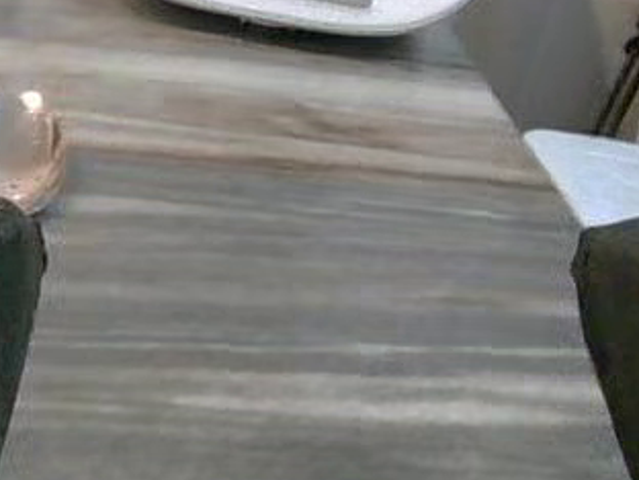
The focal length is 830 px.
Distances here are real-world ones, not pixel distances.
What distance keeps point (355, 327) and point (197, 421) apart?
0.069 m

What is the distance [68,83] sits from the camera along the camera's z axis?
0.397 metres

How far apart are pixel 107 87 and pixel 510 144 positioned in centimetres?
20.7

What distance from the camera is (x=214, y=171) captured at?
34.2 centimetres

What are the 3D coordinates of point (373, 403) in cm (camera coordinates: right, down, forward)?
(1.4, 4.5, 23.8)

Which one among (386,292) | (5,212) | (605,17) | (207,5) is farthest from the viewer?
(605,17)

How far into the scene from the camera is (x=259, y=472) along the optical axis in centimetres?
20.6

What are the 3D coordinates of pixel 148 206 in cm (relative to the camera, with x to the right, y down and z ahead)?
(-6.4, -1.3, 30.8)

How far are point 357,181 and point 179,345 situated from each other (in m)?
0.145

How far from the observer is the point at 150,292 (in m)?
0.260

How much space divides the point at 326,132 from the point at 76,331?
199 millimetres

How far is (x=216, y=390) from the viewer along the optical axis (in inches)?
8.99

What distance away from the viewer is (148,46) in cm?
46.8

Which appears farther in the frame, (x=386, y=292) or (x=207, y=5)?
(x=207, y=5)

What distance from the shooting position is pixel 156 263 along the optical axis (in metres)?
0.275

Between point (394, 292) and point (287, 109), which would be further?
point (287, 109)

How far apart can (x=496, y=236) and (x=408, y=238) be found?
0.040 metres

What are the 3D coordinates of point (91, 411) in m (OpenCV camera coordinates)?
(-0.059, 0.044, 0.211)

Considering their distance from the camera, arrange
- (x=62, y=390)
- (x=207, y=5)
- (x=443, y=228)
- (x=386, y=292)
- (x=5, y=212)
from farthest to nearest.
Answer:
(x=207, y=5), (x=443, y=228), (x=386, y=292), (x=62, y=390), (x=5, y=212)

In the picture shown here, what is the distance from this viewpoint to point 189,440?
21.0 centimetres

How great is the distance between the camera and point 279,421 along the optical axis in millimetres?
224

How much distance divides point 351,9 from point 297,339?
0.297 metres
